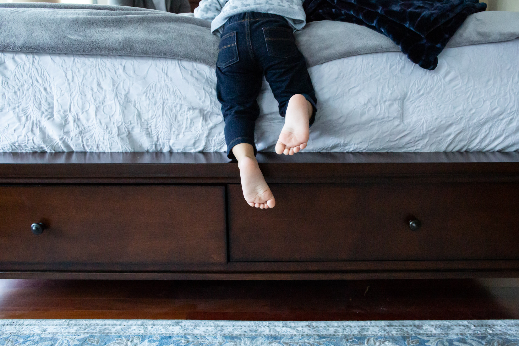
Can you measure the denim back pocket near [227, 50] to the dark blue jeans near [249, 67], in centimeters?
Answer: 5.9 centimeters
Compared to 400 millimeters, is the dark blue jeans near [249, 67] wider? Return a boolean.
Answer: false
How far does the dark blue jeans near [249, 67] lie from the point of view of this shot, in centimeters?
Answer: 82.4 centimeters
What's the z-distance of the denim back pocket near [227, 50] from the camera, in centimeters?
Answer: 81.7 centimeters
